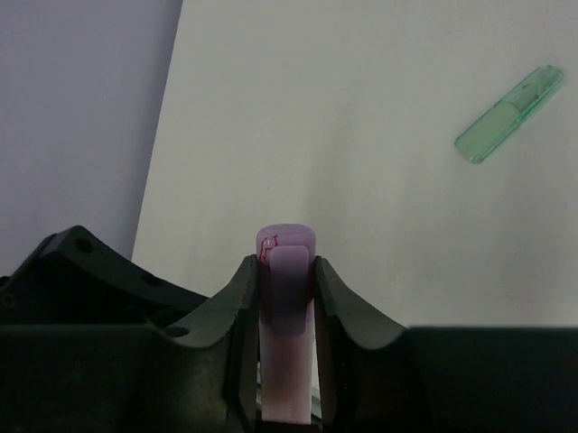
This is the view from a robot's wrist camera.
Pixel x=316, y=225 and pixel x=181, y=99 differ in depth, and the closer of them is pixel x=316, y=225.
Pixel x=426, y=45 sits three hundred twenty-six millimetres from the camera.
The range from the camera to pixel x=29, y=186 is five hundred twenty-two millimetres.
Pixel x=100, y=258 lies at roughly one hundred forty-eight millimetres from the camera.
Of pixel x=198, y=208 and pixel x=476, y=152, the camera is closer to pixel x=476, y=152.
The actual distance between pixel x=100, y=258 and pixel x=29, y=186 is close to four hundred ninety-two millimetres.
